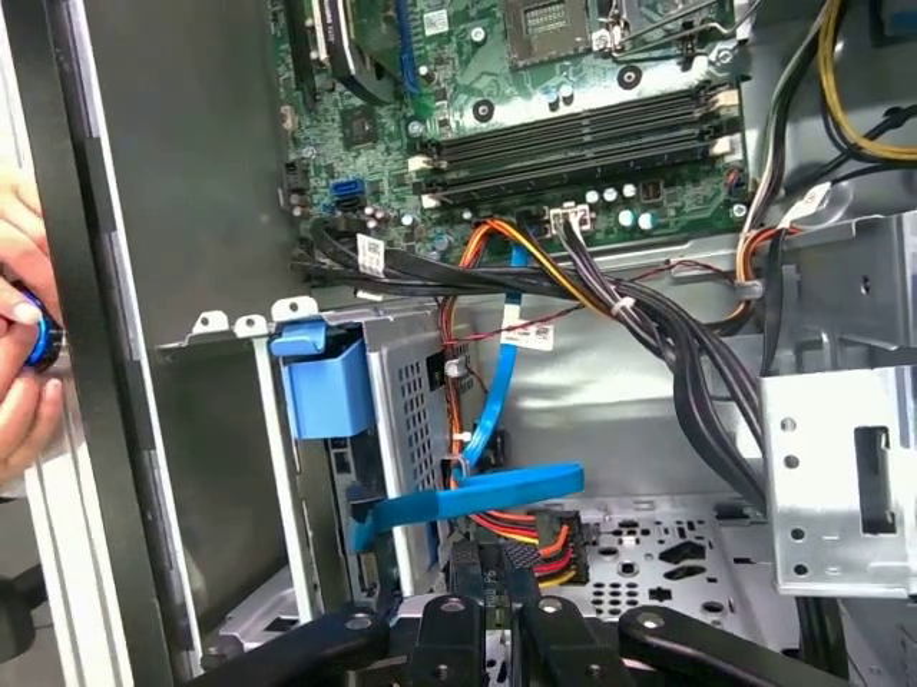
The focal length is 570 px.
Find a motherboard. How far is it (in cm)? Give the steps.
Pixel: (437, 115)
Edges: (284, 130), (742, 130)
Size in pixels = 742 - 284 = 458 px
Physical size ≈ 24.4 cm
Depth = focal length * physical size / size in pixels = 570 * 24.4 / 458 = 30.4 cm
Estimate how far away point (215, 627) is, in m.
0.22
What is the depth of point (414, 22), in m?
0.31
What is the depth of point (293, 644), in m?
0.10
